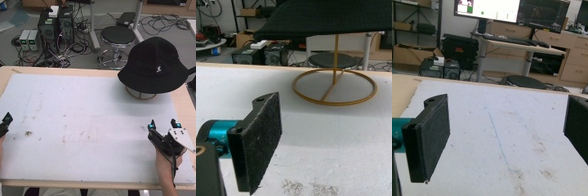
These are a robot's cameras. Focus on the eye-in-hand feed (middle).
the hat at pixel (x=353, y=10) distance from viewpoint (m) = 0.196
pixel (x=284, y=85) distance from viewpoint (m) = 0.373
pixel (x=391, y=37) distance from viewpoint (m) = 2.275
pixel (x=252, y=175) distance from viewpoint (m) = 0.077
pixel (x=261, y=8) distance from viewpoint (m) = 2.914
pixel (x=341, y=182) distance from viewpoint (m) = 0.176
